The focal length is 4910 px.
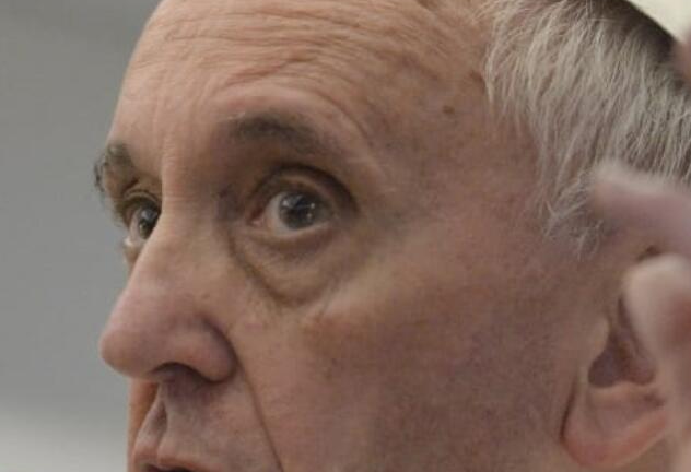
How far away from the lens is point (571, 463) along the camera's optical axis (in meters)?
4.57

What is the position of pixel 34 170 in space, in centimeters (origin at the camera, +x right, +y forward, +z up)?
(-58, 922, 12)

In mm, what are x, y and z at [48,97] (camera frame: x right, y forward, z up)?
(-558, 9236, 260)

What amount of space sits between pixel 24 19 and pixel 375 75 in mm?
4735

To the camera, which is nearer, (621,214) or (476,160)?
(621,214)

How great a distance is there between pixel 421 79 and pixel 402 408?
0.35m

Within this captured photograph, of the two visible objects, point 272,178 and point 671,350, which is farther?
point 272,178

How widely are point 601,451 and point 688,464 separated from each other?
1.55 m

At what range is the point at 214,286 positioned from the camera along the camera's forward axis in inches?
177

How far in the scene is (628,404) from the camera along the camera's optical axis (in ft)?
15.0

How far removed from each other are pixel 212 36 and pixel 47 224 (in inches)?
175

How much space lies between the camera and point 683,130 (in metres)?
4.77

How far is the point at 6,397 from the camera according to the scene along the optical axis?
905cm

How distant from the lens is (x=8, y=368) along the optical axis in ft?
29.8

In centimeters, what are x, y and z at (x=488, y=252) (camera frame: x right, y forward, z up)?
(13, 454, -2)

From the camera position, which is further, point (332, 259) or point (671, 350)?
point (332, 259)

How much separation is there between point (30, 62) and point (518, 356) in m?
4.83

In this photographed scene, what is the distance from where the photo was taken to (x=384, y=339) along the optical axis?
14.5ft

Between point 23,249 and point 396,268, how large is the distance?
4.64 metres

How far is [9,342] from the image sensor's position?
9.06 meters

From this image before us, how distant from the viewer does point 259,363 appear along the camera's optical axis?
4437mm
